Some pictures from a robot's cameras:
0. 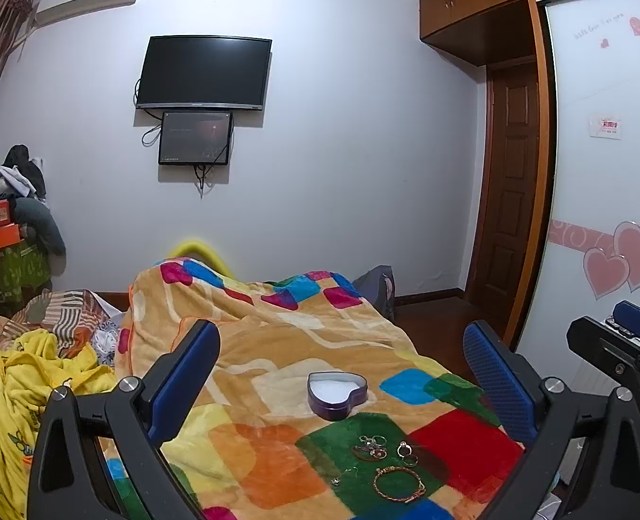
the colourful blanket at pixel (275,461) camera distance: 28.6 cm
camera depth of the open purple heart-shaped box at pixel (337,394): 42.2 cm
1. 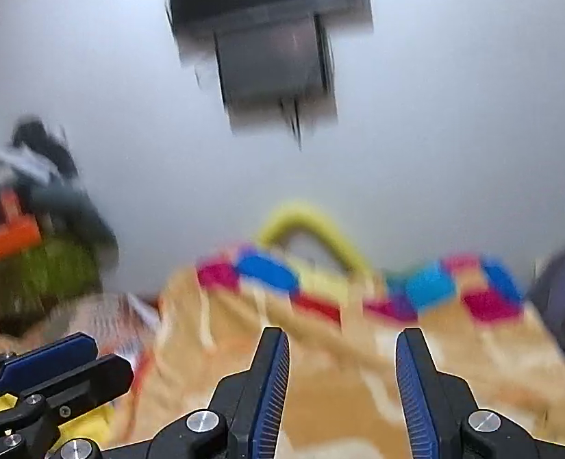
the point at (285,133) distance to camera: 158.6 cm
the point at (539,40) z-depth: 122.9 cm
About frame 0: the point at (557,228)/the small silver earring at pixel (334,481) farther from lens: the point at (557,228)
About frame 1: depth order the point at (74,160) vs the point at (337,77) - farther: the point at (74,160)
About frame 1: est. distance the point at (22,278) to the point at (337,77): 150.8 cm
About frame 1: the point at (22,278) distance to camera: 155.0 cm
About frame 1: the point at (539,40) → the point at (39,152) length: 217.0 cm
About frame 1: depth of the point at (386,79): 143.1 cm
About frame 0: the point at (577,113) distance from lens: 74.1 cm
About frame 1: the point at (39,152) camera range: 174.9 cm
